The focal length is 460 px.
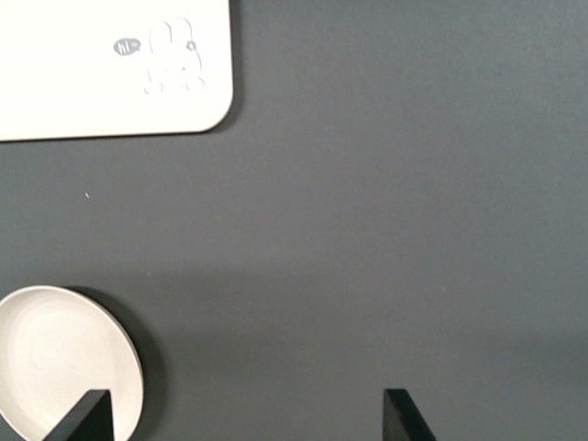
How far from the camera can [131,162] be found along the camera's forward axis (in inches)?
17.40

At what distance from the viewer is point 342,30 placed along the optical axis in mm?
391

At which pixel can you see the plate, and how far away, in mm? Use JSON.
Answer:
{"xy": [57, 377], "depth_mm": 490}

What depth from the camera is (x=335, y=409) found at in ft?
1.455

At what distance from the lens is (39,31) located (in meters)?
0.437

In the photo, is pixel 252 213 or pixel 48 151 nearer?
pixel 252 213

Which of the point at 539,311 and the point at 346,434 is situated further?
the point at 346,434

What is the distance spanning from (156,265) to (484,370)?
0.322 metres

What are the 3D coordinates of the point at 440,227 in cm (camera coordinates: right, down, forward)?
(12.5, 0.6, 40.0)

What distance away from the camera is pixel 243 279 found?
1.443 ft

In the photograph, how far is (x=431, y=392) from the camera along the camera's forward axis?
0.424 m

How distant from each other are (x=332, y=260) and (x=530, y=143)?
7.34 inches

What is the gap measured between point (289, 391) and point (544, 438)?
23.3 cm

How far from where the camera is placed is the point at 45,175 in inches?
18.15

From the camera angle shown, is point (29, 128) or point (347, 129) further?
point (29, 128)

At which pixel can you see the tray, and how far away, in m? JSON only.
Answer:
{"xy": [81, 44], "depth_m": 0.431}

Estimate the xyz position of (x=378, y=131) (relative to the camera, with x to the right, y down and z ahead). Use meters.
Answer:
(0.071, -0.075, 0.398)

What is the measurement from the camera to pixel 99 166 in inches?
17.65

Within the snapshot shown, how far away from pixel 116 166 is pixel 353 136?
0.229 metres
